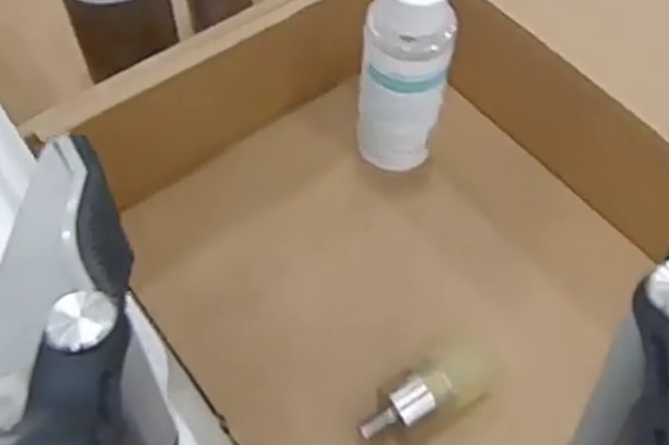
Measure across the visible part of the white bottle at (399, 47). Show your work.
Real size ≈ 3.9 cm
Edges: (363, 44), (453, 53)
Size in pixels = sqrt((453 - 363)^2 + (53 - 44)^2) = 90 px
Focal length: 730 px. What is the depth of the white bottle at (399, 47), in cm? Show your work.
Depth = focal length * real size / size in pixels = 730 * 3.9 / 90 = 31.6 cm
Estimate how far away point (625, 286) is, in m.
0.351
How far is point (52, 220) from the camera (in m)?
0.102
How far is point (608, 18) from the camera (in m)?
0.404
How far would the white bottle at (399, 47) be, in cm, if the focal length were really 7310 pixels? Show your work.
Depth = focal length * real size / size in pixels = 7310 * 3.9 / 90 = 316.8 cm
